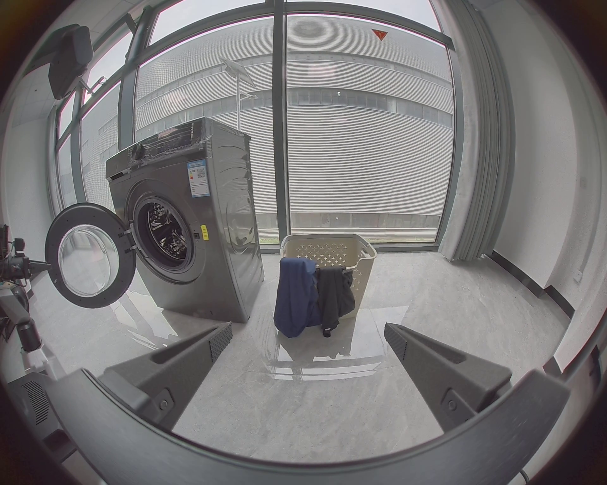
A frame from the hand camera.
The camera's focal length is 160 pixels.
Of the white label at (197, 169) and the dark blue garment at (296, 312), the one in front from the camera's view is the white label.
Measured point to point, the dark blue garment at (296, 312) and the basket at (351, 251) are 41.7 cm apart.
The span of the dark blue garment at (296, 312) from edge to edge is 15.6 cm.
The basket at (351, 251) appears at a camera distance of 82.4 cm.
